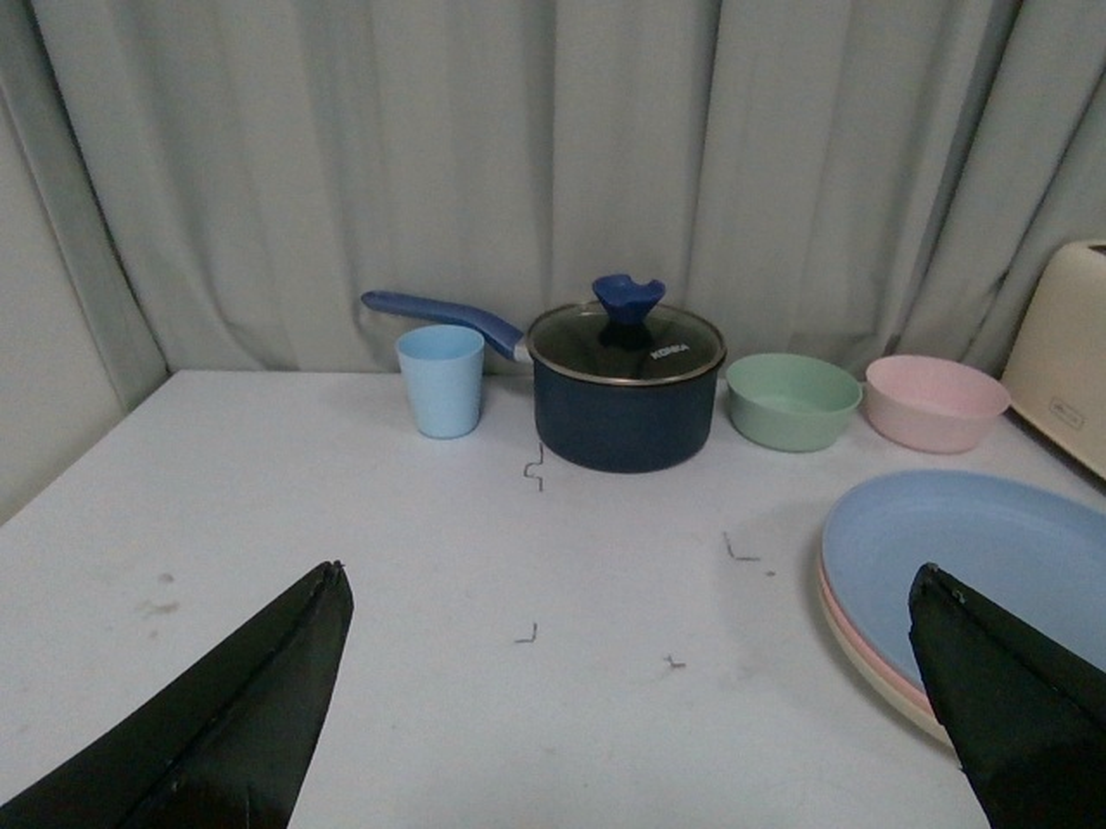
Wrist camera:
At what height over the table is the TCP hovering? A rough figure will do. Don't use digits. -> Two hundred sixty-one millimetres.
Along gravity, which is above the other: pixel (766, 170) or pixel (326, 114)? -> Pixel (326, 114).
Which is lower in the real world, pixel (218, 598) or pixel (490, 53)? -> Pixel (218, 598).
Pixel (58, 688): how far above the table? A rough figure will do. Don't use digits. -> Zero millimetres.
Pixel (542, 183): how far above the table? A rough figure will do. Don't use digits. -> Two hundred eight millimetres.
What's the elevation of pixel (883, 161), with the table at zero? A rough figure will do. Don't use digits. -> Two hundred twenty-seven millimetres.
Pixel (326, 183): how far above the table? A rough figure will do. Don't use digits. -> Two hundred nine millimetres.
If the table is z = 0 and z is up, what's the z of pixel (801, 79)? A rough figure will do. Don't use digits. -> Two hundred ninety-one millimetres.
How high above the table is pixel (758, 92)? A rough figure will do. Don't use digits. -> Two hundred eighty-two millimetres.
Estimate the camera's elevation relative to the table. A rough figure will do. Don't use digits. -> Three hundred thirty-one millimetres.
